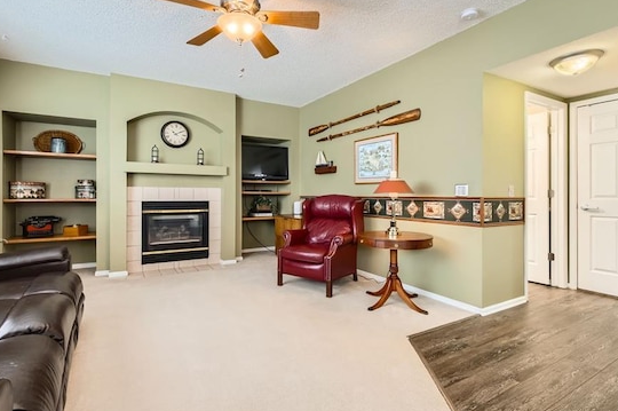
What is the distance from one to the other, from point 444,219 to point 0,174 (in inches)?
198

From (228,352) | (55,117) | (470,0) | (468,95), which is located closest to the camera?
(228,352)

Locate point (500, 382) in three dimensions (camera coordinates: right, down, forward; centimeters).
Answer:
(109, 101, 186)

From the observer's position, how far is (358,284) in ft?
12.2

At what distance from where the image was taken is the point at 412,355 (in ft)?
6.97

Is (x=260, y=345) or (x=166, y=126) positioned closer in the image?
(x=260, y=345)

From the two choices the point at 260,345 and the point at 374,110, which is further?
the point at 374,110

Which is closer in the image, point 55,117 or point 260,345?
point 260,345

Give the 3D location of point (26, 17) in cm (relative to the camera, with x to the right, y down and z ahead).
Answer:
(-252, -167, 260)

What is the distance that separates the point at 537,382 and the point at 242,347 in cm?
180

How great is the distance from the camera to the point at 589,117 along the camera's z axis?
11.3ft

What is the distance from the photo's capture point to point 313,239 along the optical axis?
3.89 meters

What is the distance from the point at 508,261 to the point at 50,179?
5645mm

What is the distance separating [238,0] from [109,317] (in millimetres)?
2684

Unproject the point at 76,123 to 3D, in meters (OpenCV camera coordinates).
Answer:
(-3.22, -1.14, 4.10)

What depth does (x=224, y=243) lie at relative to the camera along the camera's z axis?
4.76m

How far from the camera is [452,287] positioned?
123 inches

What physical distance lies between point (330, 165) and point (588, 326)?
10.9 feet

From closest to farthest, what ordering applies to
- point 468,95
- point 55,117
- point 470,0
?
1. point 470,0
2. point 468,95
3. point 55,117

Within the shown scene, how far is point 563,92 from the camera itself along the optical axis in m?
3.39

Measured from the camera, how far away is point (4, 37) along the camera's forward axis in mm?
2924

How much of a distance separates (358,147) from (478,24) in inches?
73.4

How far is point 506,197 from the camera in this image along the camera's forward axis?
3.08 m
